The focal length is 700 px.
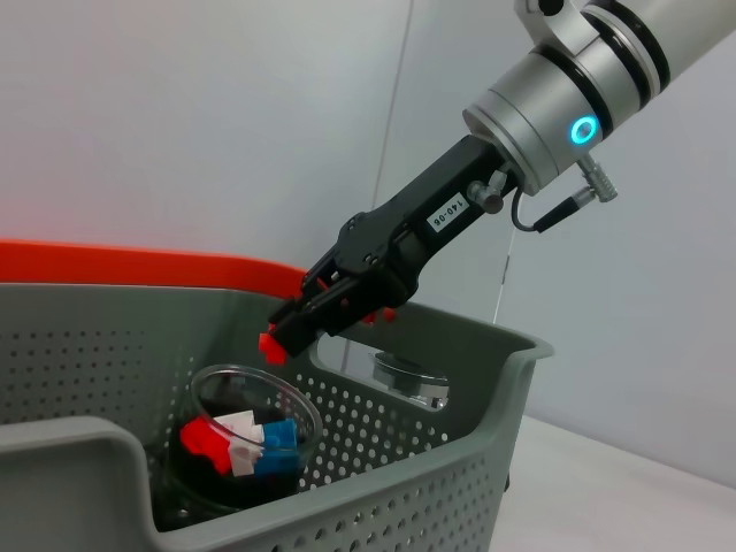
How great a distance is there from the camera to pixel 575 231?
3.059 ft

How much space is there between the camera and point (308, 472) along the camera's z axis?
1.605ft

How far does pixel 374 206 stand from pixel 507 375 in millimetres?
369

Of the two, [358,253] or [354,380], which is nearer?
[358,253]

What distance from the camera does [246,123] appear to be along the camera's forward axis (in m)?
0.518

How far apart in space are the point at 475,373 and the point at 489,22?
0.488 meters

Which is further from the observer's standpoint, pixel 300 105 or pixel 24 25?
pixel 300 105

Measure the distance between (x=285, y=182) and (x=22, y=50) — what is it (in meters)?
0.225

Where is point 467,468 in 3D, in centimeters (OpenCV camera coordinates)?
(4.8, 8.5, 31.8)

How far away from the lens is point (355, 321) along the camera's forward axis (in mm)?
430

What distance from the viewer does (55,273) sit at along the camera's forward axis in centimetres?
40.7

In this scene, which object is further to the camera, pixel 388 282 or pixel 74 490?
pixel 388 282

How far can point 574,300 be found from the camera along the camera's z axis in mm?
934

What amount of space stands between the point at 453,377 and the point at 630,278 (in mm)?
550

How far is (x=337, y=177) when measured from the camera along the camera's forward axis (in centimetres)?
61.6

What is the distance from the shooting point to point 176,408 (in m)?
0.491

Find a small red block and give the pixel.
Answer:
[273,343]

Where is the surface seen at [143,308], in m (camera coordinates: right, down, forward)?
(-0.141, 0.018, 0.455)
